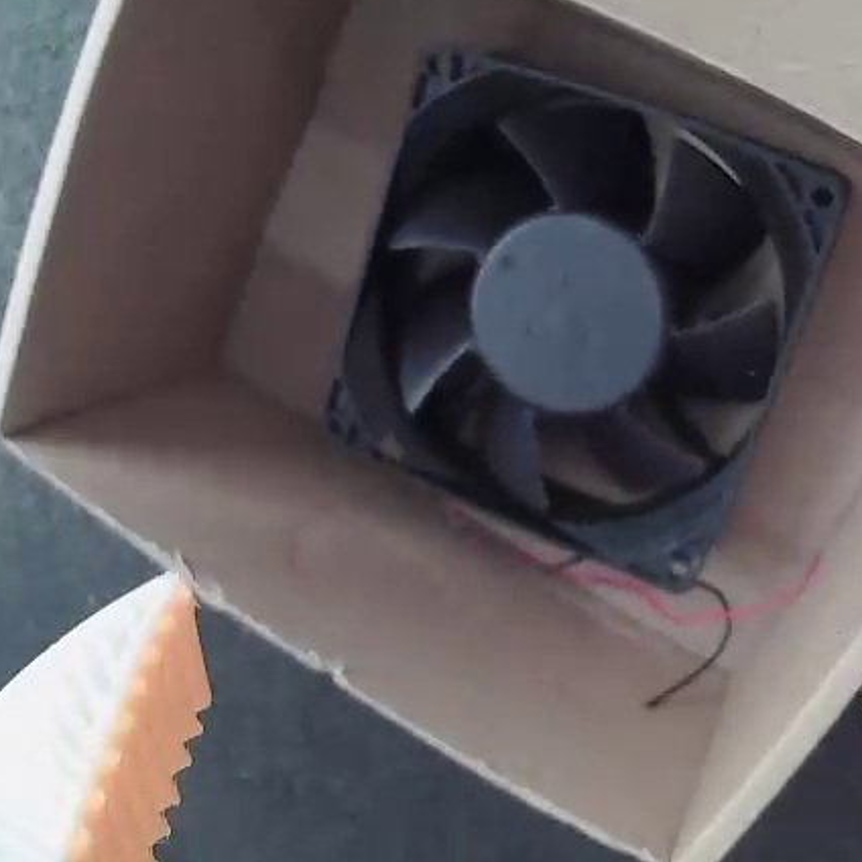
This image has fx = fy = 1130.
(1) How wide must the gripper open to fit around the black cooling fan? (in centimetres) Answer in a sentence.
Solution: To grasp the black cooling fan, the gripper must open about 8.9 centimetres.
